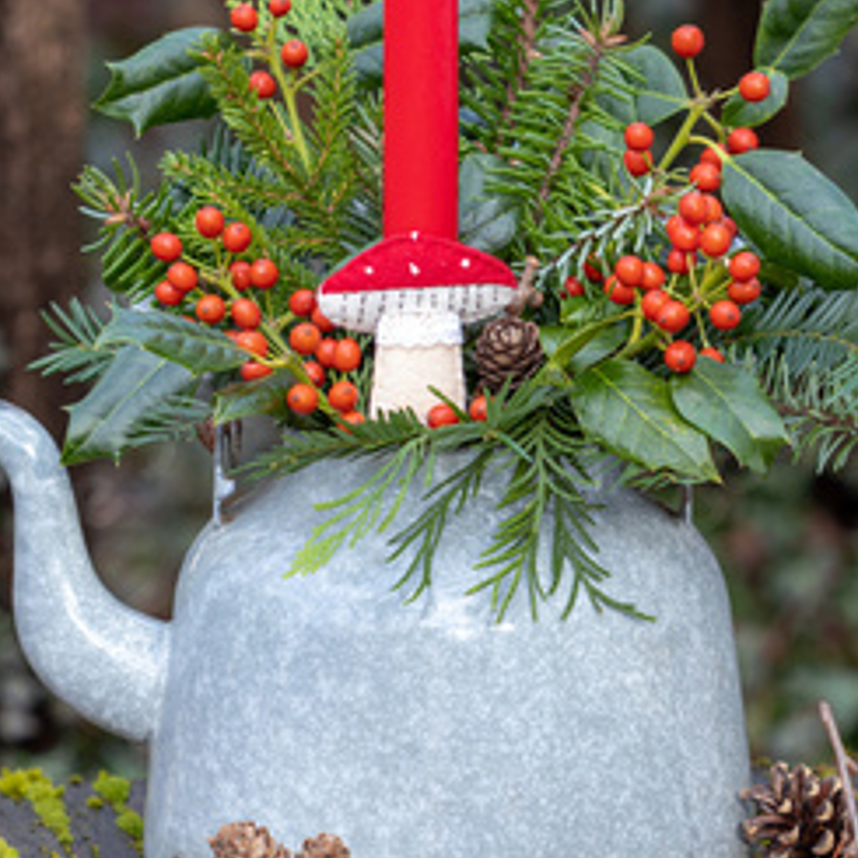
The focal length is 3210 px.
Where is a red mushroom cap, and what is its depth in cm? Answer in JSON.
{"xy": [414, 281], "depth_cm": 106.4}
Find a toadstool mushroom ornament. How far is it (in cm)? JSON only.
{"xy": [414, 313], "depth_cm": 107.2}
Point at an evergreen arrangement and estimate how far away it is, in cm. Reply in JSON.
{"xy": [555, 190], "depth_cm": 110.7}
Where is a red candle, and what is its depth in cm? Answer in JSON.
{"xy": [418, 22], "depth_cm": 107.1}
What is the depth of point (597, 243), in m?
1.081
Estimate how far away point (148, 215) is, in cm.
112.2
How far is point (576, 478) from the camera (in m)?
1.079
